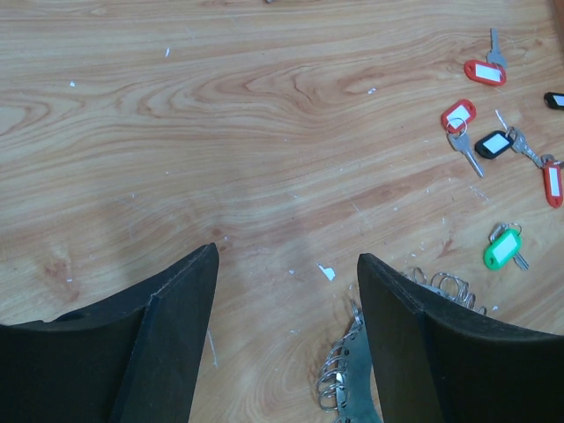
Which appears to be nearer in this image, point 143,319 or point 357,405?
point 143,319

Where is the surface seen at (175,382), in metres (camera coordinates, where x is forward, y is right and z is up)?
(0.098, -0.032, -0.048)

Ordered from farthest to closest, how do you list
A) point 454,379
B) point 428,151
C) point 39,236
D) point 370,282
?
point 428,151 → point 39,236 → point 370,282 → point 454,379

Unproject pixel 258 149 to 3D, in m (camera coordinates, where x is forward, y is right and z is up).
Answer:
(0.247, -0.021, 0.047)

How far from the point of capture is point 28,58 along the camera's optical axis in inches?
8.06

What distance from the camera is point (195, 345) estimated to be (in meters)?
0.117

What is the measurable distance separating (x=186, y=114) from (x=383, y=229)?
17.0 cm

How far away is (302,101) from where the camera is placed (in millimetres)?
267

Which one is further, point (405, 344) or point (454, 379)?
point (405, 344)

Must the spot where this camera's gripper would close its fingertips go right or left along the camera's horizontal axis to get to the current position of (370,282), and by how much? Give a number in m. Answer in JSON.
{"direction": "right", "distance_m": 0.031}

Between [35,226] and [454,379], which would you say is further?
[35,226]

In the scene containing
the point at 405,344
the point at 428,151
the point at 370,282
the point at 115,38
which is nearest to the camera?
the point at 405,344

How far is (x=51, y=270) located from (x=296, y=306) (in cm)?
14.9

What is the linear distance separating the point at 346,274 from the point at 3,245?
0.696 feet

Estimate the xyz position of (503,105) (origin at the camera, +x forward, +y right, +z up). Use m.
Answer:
(0.352, 0.224, 0.113)

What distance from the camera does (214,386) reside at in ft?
0.688

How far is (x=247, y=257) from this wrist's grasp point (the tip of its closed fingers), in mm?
86

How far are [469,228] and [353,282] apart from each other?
0.425 feet

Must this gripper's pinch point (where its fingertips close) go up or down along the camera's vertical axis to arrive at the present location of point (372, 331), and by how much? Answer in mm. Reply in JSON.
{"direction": "down", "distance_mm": 23}

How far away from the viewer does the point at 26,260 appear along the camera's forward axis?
187 millimetres

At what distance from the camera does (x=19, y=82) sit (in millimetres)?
201

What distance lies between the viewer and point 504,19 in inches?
14.92

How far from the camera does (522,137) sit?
1.149 feet

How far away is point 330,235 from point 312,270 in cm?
3.0

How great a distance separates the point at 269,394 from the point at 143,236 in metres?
0.128

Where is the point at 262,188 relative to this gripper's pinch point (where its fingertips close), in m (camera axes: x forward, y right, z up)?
(0.094, -0.017, 0.037)

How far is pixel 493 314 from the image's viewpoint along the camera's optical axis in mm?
298
